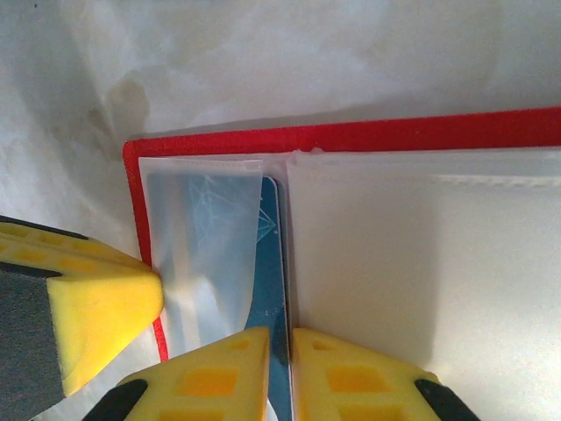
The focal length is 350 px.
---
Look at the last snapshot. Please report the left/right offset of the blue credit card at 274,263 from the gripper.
0.2 centimeters left.
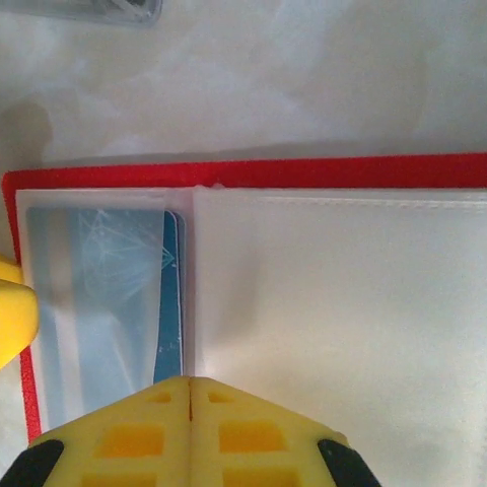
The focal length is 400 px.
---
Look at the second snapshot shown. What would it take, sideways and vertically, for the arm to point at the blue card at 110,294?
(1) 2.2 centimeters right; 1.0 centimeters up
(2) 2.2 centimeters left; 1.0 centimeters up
2
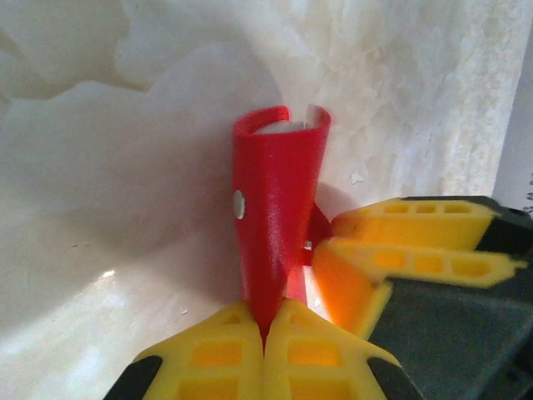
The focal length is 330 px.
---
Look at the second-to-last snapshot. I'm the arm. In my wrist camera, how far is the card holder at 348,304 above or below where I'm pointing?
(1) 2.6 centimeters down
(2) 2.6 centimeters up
2
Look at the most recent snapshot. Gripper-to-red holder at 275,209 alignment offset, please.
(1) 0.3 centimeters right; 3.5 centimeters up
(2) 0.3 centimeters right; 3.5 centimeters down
1
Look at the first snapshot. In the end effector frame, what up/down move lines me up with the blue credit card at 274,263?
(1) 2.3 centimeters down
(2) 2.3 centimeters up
2
